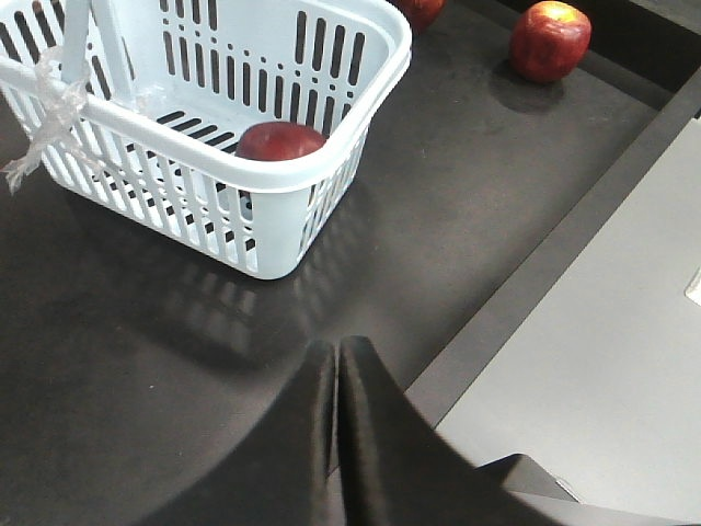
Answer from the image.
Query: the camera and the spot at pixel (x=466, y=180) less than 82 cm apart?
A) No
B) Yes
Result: B
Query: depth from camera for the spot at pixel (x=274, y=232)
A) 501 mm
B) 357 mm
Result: B
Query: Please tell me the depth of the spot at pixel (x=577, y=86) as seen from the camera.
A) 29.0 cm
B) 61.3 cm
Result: B
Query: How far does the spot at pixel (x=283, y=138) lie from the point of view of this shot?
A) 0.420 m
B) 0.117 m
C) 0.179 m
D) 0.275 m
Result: A
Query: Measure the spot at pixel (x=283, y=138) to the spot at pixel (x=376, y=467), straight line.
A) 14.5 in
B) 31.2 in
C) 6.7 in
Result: A
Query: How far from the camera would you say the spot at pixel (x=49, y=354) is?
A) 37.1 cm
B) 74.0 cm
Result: A
